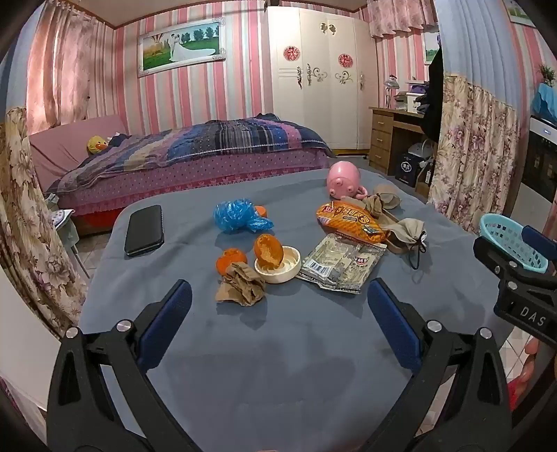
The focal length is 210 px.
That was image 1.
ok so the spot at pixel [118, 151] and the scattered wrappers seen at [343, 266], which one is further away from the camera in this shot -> Comparing the spot at pixel [118, 151] with the scattered wrappers seen at [343, 266], the object at greater depth is the spot at pixel [118, 151].
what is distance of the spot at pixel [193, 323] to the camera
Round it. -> The distance from the camera to the spot at pixel [193, 323] is 8 inches.
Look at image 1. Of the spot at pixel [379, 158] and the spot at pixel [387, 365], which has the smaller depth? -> Of the spot at pixel [379, 158] and the spot at pixel [387, 365], the lower depth value goes to the spot at pixel [387, 365].
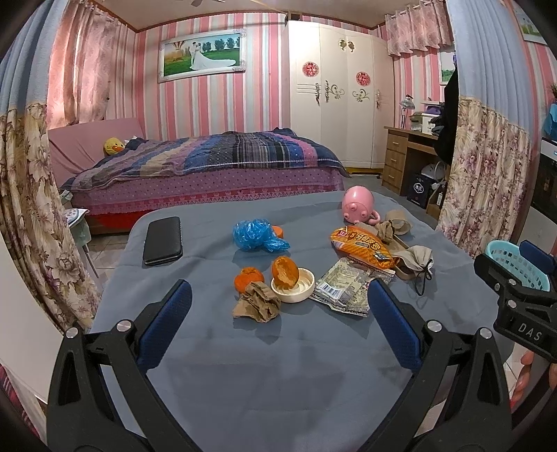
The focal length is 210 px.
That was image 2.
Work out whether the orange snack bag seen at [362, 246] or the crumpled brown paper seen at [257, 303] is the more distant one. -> Out of the orange snack bag seen at [362, 246] and the crumpled brown paper seen at [257, 303], the one further from the camera is the orange snack bag.
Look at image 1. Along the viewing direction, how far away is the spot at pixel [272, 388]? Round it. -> The range from the camera to the spot at pixel [272, 388] is 6 inches.
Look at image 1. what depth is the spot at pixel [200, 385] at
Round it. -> Looking through the camera, the spot at pixel [200, 385] is about 6 inches away.
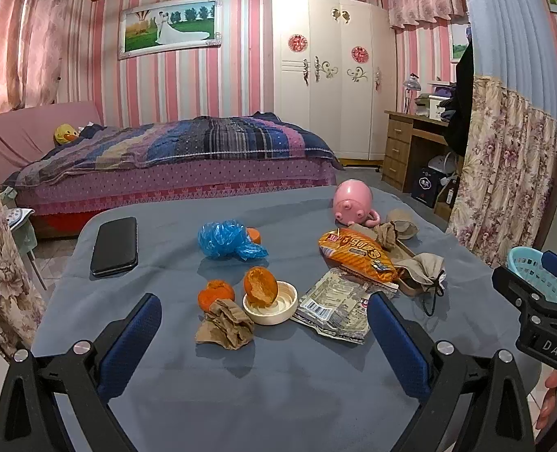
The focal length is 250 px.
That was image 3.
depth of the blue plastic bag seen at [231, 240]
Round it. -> The camera sees the blue plastic bag seen at [231, 240] at a depth of 13 inches.
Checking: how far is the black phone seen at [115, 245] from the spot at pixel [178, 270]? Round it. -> Measured point to point, the black phone seen at [115, 245] and the spot at pixel [178, 270] are 5 inches apart.
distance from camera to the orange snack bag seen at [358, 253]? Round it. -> The orange snack bag seen at [358, 253] appears at a camera distance of 13 inches.
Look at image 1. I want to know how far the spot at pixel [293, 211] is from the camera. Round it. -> Relative to the camera, the spot at pixel [293, 211] sits at a depth of 17 inches.
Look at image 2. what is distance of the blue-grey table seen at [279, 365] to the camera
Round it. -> The blue-grey table seen at [279, 365] is at a depth of 8 inches.
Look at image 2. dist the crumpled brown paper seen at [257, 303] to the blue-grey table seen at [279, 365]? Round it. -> Taking depth into account, the crumpled brown paper seen at [257, 303] and the blue-grey table seen at [279, 365] are 3 inches apart.
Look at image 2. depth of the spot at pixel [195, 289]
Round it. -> The spot at pixel [195, 289] is at a depth of 12 inches.
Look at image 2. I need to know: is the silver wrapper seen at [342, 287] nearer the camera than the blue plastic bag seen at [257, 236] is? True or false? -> true
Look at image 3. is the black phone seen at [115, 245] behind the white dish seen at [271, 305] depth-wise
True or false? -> true
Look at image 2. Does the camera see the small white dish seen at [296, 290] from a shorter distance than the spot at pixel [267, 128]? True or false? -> true
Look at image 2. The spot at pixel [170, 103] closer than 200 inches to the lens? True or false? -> true
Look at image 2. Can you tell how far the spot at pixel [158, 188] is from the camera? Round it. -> The distance from the camera to the spot at pixel [158, 188] comes out to 48 inches.
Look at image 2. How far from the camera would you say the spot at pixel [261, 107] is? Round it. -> The photo places the spot at pixel [261, 107] at a depth of 113 inches.
